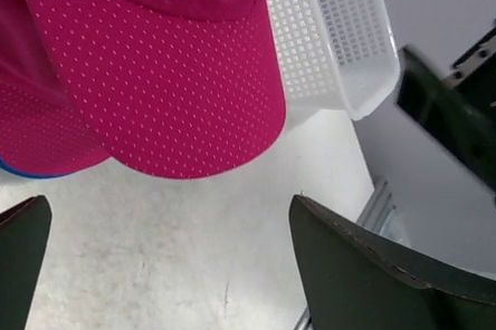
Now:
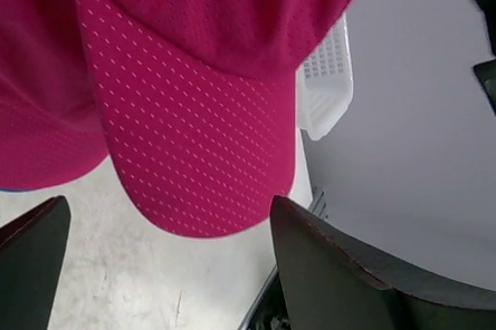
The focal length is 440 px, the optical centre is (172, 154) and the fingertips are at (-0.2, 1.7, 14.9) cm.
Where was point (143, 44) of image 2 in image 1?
out of view
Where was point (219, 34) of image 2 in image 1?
out of view
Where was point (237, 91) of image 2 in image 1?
[187, 33]
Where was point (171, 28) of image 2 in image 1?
out of view
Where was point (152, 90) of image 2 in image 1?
[97, 35]
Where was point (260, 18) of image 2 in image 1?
out of view
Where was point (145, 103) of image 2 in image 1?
[93, 47]
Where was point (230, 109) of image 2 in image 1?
[189, 55]
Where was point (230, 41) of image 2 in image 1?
out of view
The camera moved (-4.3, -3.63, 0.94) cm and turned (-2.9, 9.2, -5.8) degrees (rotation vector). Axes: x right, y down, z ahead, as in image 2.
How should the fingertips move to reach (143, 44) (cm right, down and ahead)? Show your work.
Match in image 1: out of view, so can't triangulate
Depth ≈ 14.1 cm
Right of the camera = (x - centre x) × depth / focal length = (143 - 172) × 14.1 / 440 = -0.9 cm
Down from the camera = (y - centre y) × depth / focal length = (44 - 154) × 14.1 / 440 = -3.5 cm
Offset = (right, down, depth) - fingertips = (-0.9, -3.5, 14.1) - (-0.2, 1.7, 14.9) = (-0.7, -5.2, -0.8) cm
Between the fingers? no
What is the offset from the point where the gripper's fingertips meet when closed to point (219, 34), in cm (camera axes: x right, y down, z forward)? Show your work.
Match in image 1: out of view, so can't triangulate
Depth ≈ 14.9 cm
Right of the camera = (x - centre x) × depth / focal length = (219 - 172) × 14.9 / 440 = 1.6 cm
Down from the camera = (y - centre y) × depth / focal length = (34 - 154) × 14.9 / 440 = -4.1 cm
Offset = (right, down, depth) - fingertips = (1.6, -4.1, 14.9) - (-0.2, 1.7, 14.9) = (1.8, -5.8, 0.0) cm
Between the fingers? no
